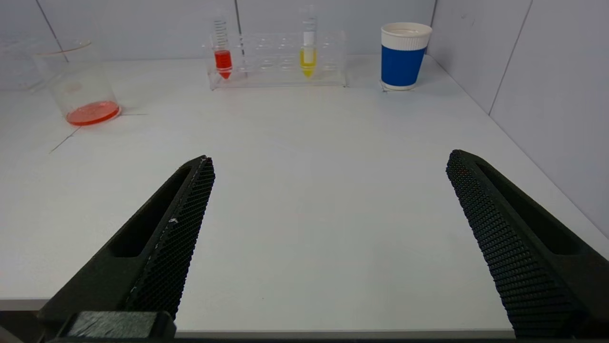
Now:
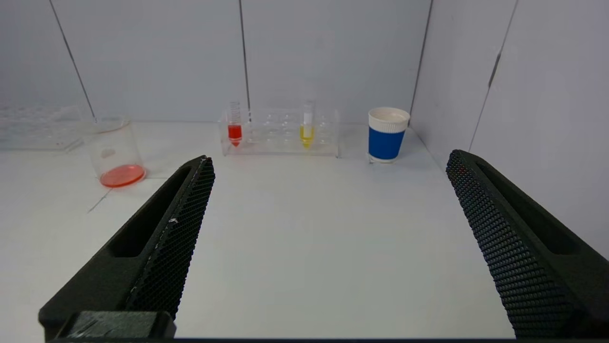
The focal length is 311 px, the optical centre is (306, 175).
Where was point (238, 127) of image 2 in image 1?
[226, 54]
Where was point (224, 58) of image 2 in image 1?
out of view
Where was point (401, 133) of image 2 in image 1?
[421, 51]
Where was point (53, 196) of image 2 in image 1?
[9, 137]
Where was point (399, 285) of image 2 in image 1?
[428, 219]
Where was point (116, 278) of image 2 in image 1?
on the gripper
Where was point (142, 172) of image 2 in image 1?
[116, 109]
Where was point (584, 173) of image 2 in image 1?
out of view
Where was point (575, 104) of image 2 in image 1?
out of view
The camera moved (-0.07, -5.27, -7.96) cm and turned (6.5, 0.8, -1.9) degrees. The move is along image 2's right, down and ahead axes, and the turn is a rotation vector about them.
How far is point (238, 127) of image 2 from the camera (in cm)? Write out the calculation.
In image 1: (226, 54)
Lens distortion: small
Without the rotation = (226, 54) rotated by (-6.5, -0.8, 1.9) degrees = (228, 90)
Parallax in y = 90 − 127 = -37 px
Pixels from centre = 90 − 175 = -85 px
Depth = (focal length × move down − pixels from centre × move ahead) ÷ parallax = (311 × (-5.27) − (-85) × (-7.96)) ÷ (-37) = (-1638.97 − 676.6) ÷ (-37) = -2315.57 ÷ (-37) = 62.6 cm
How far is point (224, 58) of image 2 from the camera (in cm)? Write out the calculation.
In image 1: out of view, so can't triangulate
Depth ≈ 69.6 cm
